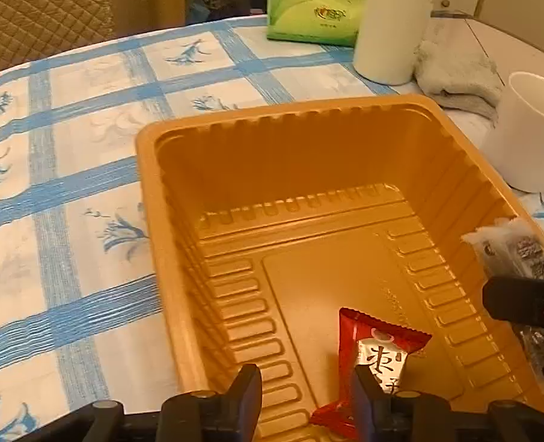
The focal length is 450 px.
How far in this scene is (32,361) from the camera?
23.1 centimetres

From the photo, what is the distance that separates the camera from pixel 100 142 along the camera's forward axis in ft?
1.20

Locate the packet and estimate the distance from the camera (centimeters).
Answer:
[519, 252], 17.6 centimeters

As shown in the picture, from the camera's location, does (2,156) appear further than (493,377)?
Yes

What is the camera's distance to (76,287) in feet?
0.88

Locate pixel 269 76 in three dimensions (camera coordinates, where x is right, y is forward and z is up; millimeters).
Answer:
(-4, 451, 150)

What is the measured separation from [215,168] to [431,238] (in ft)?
0.52

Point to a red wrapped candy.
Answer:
[374,360]

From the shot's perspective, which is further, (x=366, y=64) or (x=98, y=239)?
(x=366, y=64)

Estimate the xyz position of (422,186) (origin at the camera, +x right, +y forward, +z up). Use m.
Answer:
(0.111, 0.319, 0.027)

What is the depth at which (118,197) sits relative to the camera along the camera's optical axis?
323 millimetres

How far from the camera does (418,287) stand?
28.2 cm

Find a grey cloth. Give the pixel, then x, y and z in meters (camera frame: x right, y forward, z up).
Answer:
(458, 71), at (0.201, 0.445, 0.169)

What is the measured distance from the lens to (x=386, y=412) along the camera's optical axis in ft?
0.31

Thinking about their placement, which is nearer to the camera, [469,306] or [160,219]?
[160,219]

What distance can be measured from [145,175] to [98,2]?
0.95 metres

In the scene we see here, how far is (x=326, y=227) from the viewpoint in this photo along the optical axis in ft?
1.02

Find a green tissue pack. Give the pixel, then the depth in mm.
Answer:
(314, 5), 474 mm

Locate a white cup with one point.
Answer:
(537, 125)

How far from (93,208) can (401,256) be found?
0.737 feet

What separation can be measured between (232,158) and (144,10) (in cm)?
115.7

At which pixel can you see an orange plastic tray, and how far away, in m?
(152, 168), 0.247 m

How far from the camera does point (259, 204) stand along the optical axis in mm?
320
